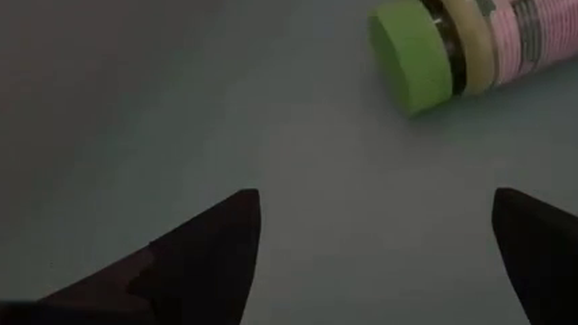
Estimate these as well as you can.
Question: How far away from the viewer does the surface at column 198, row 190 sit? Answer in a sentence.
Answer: From the viewpoint of this photo, the surface at column 198, row 190 is 197 mm away.

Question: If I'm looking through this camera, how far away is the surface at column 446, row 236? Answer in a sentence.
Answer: The z-distance from the camera to the surface at column 446, row 236 is 168 mm.

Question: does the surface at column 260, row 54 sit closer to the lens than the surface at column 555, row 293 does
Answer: no

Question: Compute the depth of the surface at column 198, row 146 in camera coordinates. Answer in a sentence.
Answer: Looking through the camera, the surface at column 198, row 146 is about 205 mm away.

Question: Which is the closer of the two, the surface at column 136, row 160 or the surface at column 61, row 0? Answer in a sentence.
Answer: Of the surface at column 136, row 160 and the surface at column 61, row 0, the shallower in depth is the surface at column 136, row 160.

